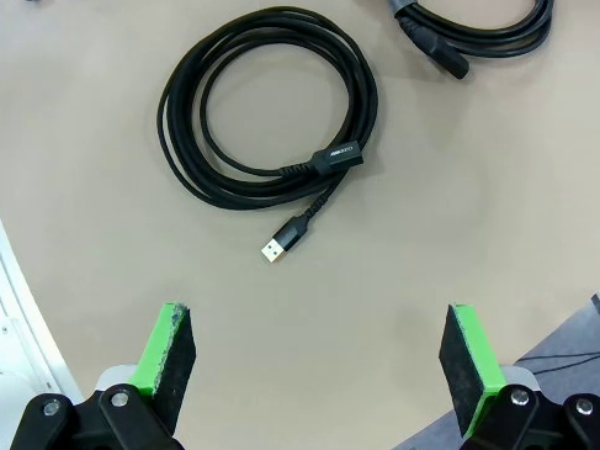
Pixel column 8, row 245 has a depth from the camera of 49.9 cm.
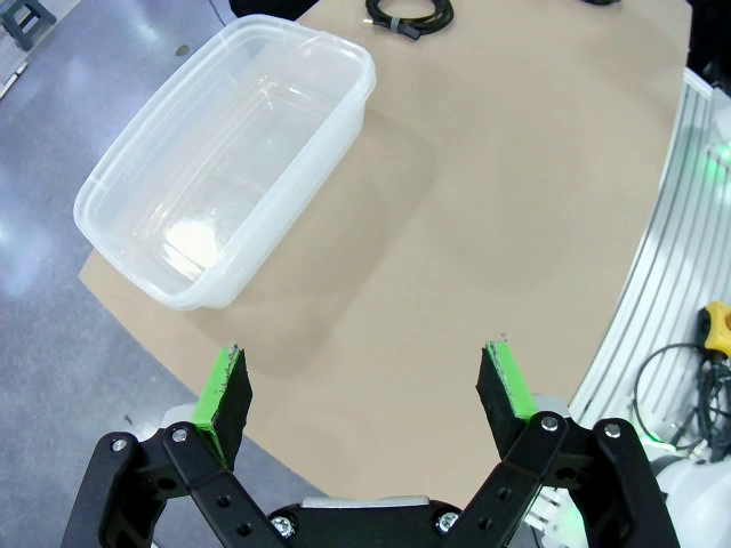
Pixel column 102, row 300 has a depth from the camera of 46.2 cm.
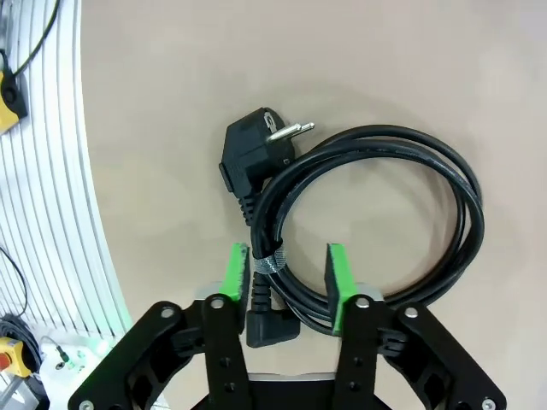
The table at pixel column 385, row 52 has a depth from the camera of 15.8 cm.
